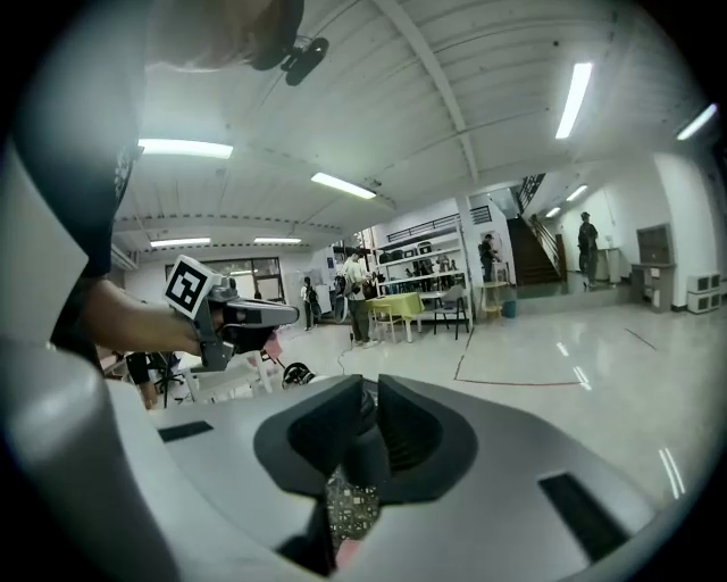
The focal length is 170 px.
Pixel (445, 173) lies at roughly 8.9 ft from the camera.
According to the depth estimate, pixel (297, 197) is 9.4 ft from the camera.
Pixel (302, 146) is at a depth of 5.5 ft.
